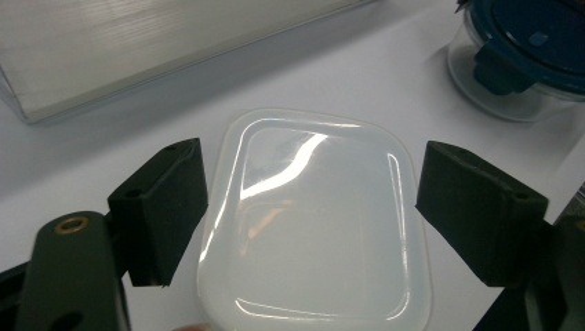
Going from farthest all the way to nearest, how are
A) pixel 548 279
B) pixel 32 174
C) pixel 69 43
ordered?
pixel 69 43 > pixel 32 174 > pixel 548 279

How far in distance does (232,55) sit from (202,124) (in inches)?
3.33

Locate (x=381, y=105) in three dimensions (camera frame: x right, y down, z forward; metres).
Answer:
(0.085, -0.058, 0.287)

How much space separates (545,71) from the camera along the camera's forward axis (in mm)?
239

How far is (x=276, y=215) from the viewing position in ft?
0.700

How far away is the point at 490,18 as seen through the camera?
0.853 feet

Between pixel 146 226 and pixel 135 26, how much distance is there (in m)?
0.258

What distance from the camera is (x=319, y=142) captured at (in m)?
0.249

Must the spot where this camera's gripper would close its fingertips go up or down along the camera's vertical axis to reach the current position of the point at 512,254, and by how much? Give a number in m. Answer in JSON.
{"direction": "down", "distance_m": 0.027}

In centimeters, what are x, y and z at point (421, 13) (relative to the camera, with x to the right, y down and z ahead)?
(16.2, -19.3, 37.5)

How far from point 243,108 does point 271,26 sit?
3.91 inches

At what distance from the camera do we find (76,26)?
25.3 cm

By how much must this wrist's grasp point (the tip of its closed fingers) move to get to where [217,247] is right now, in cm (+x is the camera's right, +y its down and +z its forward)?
(-5.4, 5.8, 8.7)

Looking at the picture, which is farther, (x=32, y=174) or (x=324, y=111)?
(x=324, y=111)

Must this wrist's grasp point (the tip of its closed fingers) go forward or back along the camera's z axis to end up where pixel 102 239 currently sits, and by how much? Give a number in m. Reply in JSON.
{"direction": "back", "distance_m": 0.043}

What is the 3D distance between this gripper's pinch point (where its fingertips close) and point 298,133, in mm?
144

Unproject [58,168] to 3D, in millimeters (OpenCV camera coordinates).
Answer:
(-162, 2, 205)

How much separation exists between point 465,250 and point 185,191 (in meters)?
0.085

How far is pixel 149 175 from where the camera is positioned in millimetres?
81

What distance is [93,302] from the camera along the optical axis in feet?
0.165

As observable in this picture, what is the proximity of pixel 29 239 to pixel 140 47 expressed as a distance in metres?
0.166

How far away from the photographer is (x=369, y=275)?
0.206 meters

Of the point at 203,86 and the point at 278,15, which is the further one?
the point at 278,15

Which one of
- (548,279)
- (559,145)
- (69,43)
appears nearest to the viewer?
(548,279)

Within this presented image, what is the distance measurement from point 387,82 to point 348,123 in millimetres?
76

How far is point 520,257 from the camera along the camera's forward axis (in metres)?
0.076

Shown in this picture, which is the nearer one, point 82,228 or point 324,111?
point 82,228
